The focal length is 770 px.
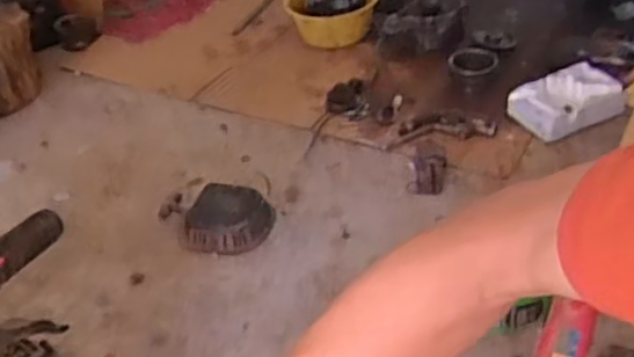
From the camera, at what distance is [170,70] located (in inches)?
72.59

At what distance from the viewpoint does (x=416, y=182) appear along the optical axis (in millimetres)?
1434

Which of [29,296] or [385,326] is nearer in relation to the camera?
[385,326]

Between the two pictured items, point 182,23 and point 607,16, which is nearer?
point 607,16

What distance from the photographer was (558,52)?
1740 millimetres

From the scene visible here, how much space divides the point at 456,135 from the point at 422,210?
205 mm

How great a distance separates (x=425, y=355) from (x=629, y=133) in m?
0.918

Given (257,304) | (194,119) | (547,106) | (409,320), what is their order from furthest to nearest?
(194,119) → (547,106) → (257,304) → (409,320)

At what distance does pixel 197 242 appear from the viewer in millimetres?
1376

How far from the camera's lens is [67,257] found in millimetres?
1423

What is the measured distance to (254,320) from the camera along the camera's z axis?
1259mm

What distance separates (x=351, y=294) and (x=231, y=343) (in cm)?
81.1

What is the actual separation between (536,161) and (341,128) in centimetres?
39.1

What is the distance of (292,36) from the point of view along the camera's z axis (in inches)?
74.27

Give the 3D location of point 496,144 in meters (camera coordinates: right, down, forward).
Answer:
(0.342, -0.065, 1.473)

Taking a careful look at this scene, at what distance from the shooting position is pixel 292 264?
1.336m

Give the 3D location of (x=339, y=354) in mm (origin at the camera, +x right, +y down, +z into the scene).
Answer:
(13, 105, 464)

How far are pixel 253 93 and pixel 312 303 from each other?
0.624m

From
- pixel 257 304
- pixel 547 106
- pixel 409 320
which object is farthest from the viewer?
pixel 547 106

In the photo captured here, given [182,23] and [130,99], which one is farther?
[182,23]

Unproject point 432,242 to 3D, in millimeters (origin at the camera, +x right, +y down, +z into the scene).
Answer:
(70, 39, 467)

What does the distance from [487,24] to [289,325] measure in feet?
2.892

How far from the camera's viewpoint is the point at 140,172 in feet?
5.302
